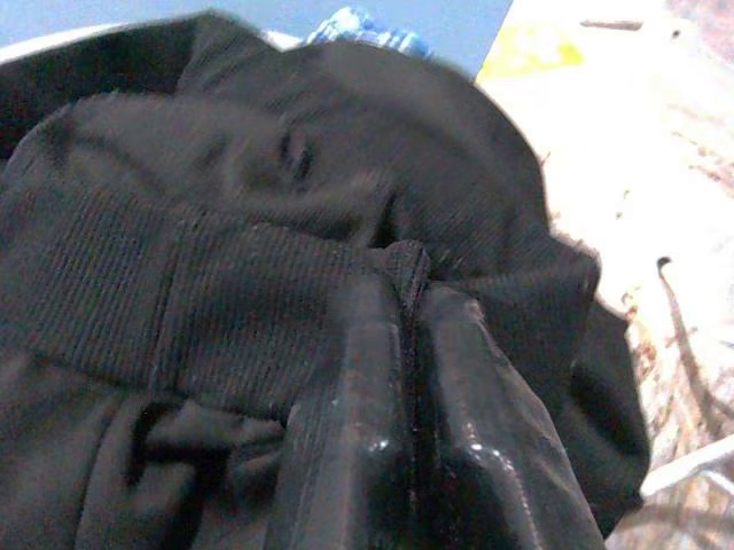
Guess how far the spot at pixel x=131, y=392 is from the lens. 9.5 cm, roughly.
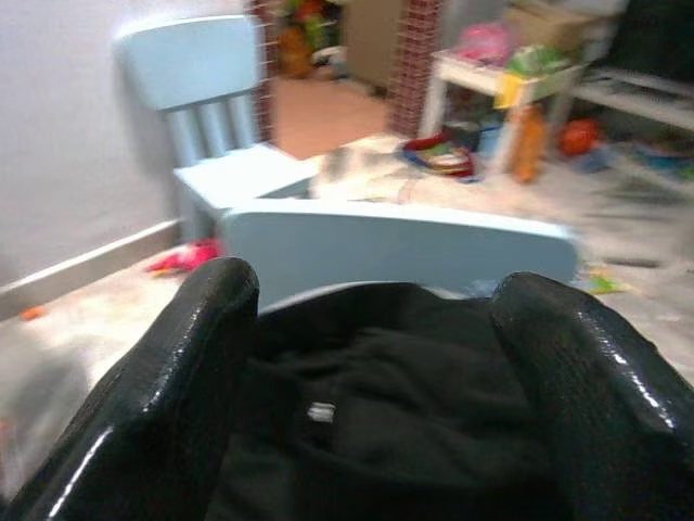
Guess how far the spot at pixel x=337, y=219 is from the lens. 41.6 cm, roughly.
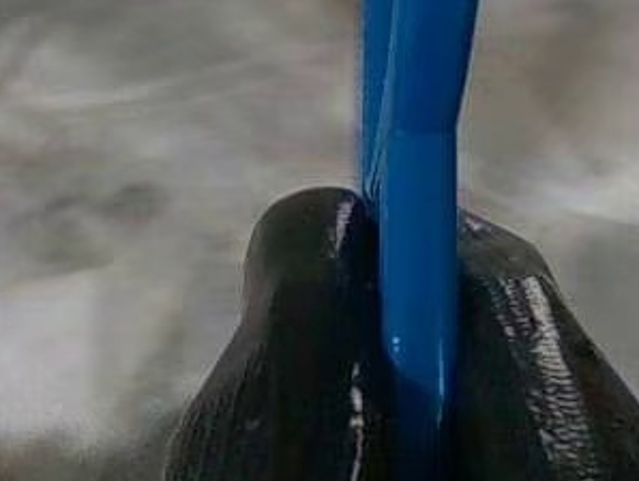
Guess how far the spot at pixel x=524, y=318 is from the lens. 6.9 cm, roughly.
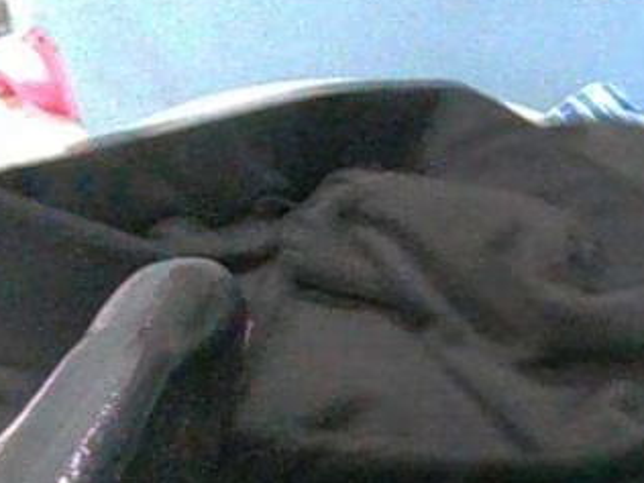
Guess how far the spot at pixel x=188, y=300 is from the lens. 8.8 cm, roughly.
